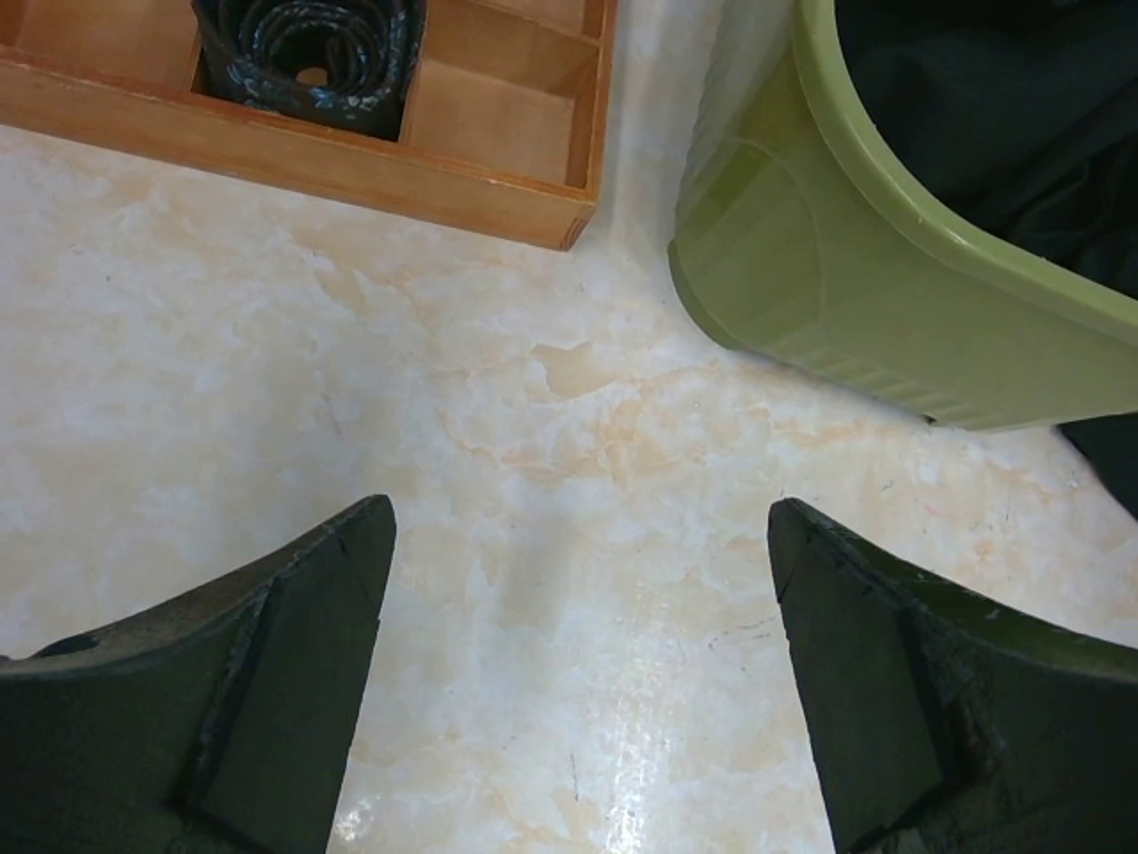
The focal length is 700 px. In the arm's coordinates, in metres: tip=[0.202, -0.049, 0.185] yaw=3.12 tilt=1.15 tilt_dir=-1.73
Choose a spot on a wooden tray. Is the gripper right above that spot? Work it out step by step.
Wooden tray: pixel (500, 150)
Where the gripper would land: (474, 565)
Error right in the picture ≈ 0.004 m
Error up in the picture ≈ 0.208 m
Picture right, in the arm's axes = (cos(yaw), sin(yaw)) = (cos(3.12), sin(3.12)) = (-1.000, 0.022)
Picture up, in the arm's axes = (-sin(yaw), cos(yaw)) = (-0.022, -1.000)
Move = error right × picture right + error up × picture up = 0.004 × (-1.000, 0.022) + 0.208 × (-0.022, -1.000) = (-0.009, -0.208) m
New position = tip + move = (0.202, -0.049) + (-0.009, -0.208) = (0.193, -0.257) m
Distance to move = √((-0.009)² + (-0.208)²) = 0.208 m
Lined up (within 0.02 m)? 0.208 ≥ 0.02, so no
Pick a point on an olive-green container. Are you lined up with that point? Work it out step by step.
Olive-green container: pixel (820, 262)
Where the gripper would land: (474, 565)
Error right in the picture ≈ 0.111 m
Error up in the picture ≈ 0.107 m
Picture right, in the arm's axes = (cos(yaw), sin(yaw)) = (cos(3.12), sin(3.12)) = (-1.000, 0.022)
Picture up, in the arm's axes = (-sin(yaw), cos(yaw)) = (-0.022, -1.000)
Move = error right × picture right + error up × picture up = 0.111 × (-1.000, 0.022) + 0.107 × (-0.022, -1.000) = (-0.113, -0.105) m
New position = tip + move = (0.202, -0.049) + (-0.113, -0.105) = (0.089, -0.154) m
Distance to move = √((-0.113)² + (-0.105)²) = 0.154 m
Lined up (within 0.02 m)? 0.154 ≥ 0.02, so no
